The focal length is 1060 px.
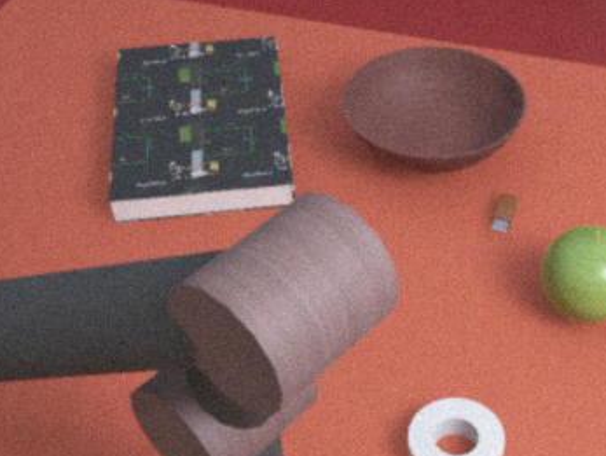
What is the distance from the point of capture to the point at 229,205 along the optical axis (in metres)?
0.929

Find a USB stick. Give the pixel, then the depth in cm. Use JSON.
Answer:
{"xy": [503, 212], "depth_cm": 89.5}

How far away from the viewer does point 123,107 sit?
3.306 ft

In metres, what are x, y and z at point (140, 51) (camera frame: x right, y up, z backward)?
(-0.158, 0.173, -1.073)

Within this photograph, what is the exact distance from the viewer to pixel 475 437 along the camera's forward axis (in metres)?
0.733

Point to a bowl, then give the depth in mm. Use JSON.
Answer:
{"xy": [433, 107], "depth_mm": 1012}

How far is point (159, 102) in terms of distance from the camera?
101.1cm

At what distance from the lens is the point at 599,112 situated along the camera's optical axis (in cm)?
100.3

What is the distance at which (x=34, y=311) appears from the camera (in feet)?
1.734

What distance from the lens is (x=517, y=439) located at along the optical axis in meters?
0.739

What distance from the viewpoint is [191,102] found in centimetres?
100.8

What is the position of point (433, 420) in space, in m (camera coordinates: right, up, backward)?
(0.091, -0.134, -0.733)
